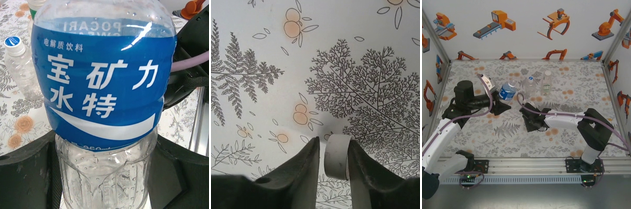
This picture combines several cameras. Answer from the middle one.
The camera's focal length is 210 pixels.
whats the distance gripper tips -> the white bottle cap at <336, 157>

approx 15 mm

